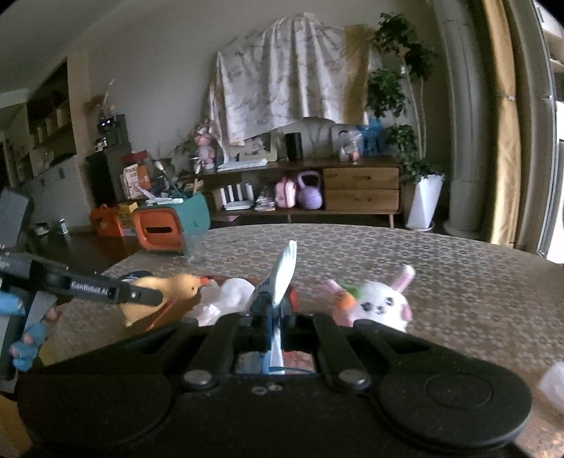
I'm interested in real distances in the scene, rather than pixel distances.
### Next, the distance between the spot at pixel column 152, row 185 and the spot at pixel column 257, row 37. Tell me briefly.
1627 mm or so.

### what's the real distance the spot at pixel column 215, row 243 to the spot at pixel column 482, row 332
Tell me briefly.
Roughly 657 mm.

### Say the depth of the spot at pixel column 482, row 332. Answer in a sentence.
That's 294 mm.

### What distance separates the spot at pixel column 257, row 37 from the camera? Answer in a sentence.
I'd estimate 1515 mm.

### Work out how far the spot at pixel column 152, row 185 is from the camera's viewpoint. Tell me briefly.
Looks like 2283 mm.

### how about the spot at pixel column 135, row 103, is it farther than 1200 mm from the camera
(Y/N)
Y

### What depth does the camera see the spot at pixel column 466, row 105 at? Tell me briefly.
Somewhere near 1092 mm.

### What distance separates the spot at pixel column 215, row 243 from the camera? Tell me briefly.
715 mm.

